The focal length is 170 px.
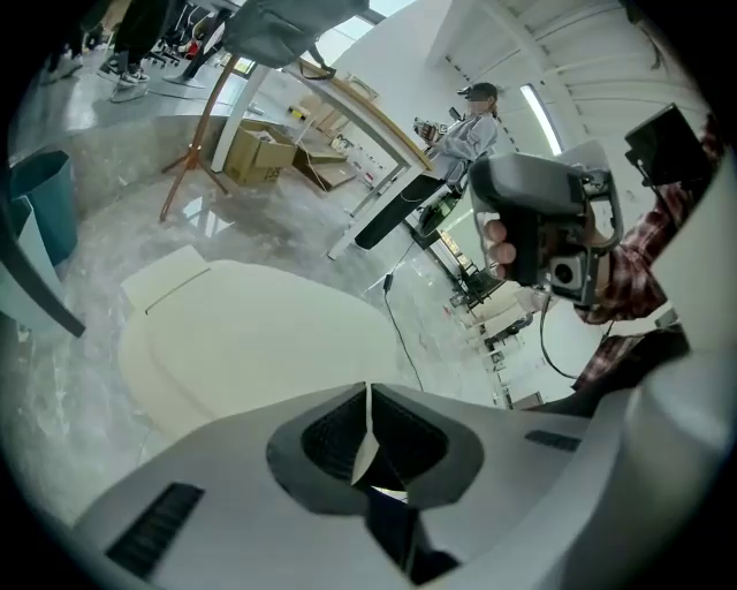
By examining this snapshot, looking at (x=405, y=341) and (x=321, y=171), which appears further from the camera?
(x=321, y=171)

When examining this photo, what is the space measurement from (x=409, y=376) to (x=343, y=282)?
0.706 metres

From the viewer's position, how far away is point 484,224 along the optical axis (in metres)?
0.122

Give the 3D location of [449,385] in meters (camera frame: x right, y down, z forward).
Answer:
(0.715, 0.765, 1.312)

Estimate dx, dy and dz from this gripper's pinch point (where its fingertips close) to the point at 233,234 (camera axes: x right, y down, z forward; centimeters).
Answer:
(-61.9, -33.9, 55.0)

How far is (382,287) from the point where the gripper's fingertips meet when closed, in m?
1.268

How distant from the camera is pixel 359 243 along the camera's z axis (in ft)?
4.564

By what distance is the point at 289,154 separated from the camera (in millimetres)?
935

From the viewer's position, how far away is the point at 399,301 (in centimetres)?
143.2

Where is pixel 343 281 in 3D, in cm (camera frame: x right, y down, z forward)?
(-13.9, -9.1, 105.8)

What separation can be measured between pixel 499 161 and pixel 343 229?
4.882 feet

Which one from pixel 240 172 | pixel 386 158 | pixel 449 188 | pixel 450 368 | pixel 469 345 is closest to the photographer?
pixel 240 172

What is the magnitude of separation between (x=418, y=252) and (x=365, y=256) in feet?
6.225

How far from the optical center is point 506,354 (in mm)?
3133

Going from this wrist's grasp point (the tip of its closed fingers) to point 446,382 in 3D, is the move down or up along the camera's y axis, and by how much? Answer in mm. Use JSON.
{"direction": "down", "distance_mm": 662}

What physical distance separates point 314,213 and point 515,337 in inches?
175.61

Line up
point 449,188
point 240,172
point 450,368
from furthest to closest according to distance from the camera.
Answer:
point 450,368
point 449,188
point 240,172

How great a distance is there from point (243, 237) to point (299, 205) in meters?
0.620

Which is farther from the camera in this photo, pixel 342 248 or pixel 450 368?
pixel 450 368

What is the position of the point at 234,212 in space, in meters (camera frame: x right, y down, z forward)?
(-0.674, -0.430, 0.712)

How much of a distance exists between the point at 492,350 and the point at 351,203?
409.2 centimetres

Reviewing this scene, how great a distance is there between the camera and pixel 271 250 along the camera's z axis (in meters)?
0.782

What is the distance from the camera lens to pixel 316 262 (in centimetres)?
97.1

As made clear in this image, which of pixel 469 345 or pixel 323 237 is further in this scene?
pixel 469 345

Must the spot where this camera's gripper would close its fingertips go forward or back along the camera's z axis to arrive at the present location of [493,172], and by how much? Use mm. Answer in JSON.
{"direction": "back", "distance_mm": 43}

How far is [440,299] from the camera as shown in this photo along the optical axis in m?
2.446

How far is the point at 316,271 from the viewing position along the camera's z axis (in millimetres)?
932
